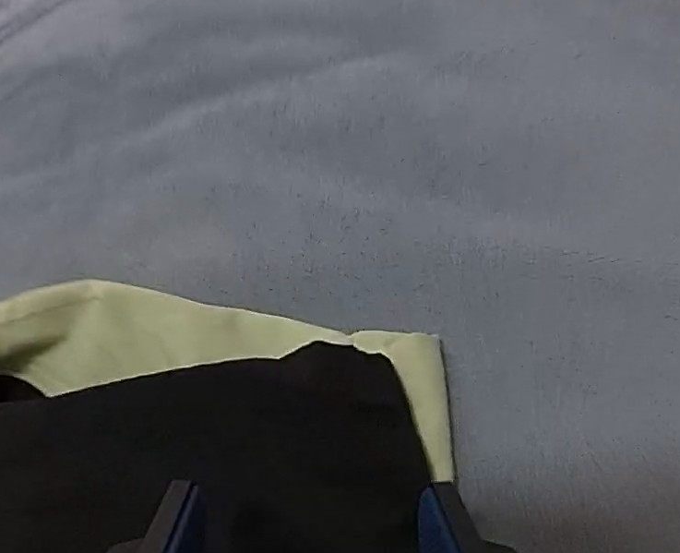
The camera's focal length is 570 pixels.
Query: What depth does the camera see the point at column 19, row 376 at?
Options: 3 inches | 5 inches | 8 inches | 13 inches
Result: 8 inches
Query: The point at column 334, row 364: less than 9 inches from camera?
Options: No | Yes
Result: Yes
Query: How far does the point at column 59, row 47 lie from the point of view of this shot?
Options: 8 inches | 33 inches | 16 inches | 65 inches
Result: 16 inches
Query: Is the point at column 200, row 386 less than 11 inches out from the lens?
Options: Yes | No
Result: Yes
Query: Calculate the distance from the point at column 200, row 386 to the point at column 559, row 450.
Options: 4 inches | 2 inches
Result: 4 inches
